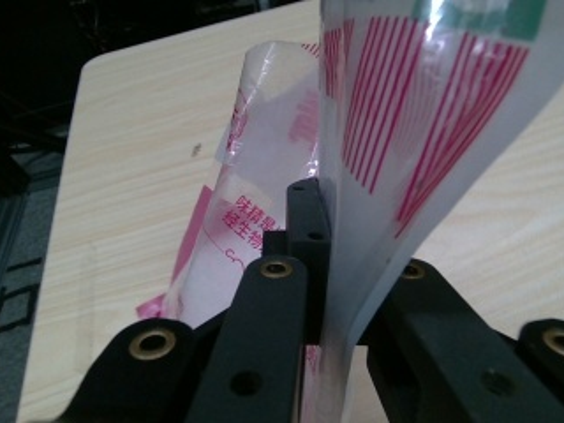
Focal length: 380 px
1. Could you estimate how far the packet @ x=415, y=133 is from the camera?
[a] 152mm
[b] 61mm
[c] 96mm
b
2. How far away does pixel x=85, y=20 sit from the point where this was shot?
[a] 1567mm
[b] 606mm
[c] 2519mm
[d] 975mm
a
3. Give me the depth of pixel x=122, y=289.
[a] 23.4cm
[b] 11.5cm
a
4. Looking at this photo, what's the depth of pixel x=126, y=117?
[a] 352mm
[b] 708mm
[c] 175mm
a
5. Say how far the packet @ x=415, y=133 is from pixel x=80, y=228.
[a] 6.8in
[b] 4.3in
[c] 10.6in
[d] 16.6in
c
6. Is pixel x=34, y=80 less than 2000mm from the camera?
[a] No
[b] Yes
b
